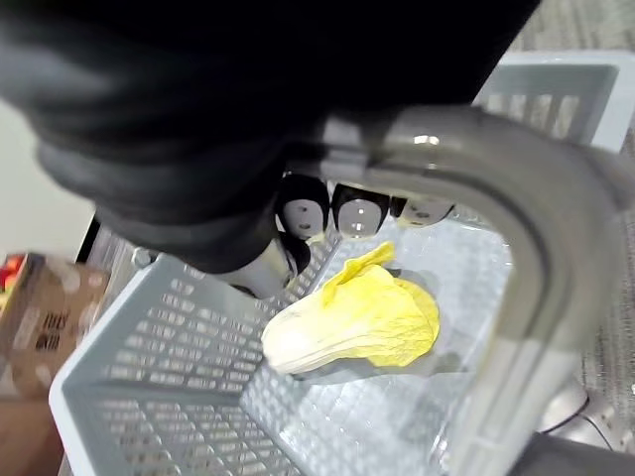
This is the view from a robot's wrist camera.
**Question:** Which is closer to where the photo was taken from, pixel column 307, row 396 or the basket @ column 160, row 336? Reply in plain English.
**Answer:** Of the basket @ column 160, row 336 and pixel column 307, row 396, the one nearer the lens is the basket @ column 160, row 336.

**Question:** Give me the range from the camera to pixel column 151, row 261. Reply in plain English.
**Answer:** The range from the camera to pixel column 151, row 261 is 26.0 centimetres.

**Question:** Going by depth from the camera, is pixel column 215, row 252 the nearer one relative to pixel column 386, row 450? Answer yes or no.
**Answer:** yes

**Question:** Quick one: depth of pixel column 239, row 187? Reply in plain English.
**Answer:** From the viewpoint of this photo, pixel column 239, row 187 is 5.8 centimetres away.

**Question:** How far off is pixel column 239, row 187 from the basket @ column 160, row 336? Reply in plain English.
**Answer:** The basket @ column 160, row 336 and pixel column 239, row 187 sit about 27.9 centimetres from each other.

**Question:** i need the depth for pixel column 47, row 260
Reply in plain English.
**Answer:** Pixel column 47, row 260 is at a depth of 102.4 centimetres.

